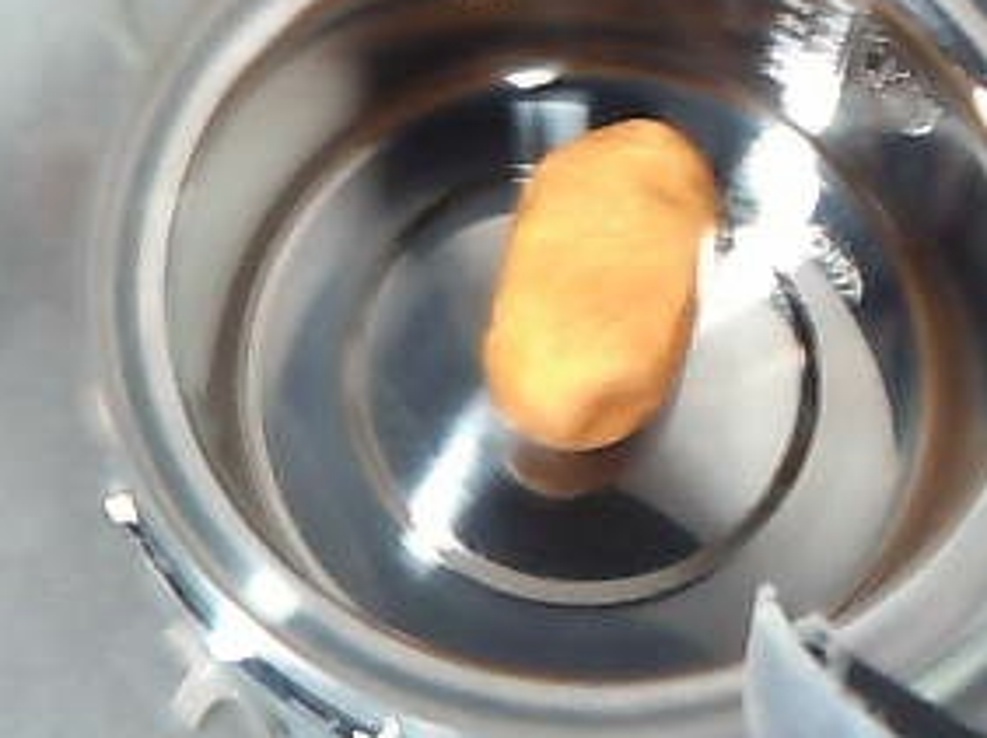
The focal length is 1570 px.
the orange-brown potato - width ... 5.2cm
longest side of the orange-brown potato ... 9.0cm
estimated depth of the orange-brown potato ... 38.9cm
